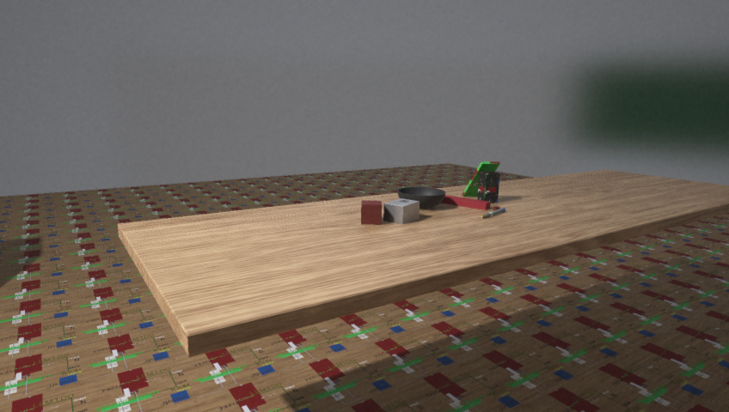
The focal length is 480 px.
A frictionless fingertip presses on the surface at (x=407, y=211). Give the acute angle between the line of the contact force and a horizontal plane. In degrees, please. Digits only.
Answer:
0
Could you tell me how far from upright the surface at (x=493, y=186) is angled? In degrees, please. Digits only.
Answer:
0
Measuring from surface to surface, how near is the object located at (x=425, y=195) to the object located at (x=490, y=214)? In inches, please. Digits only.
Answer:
4.6
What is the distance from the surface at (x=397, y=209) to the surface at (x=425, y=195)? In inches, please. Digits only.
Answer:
9.8
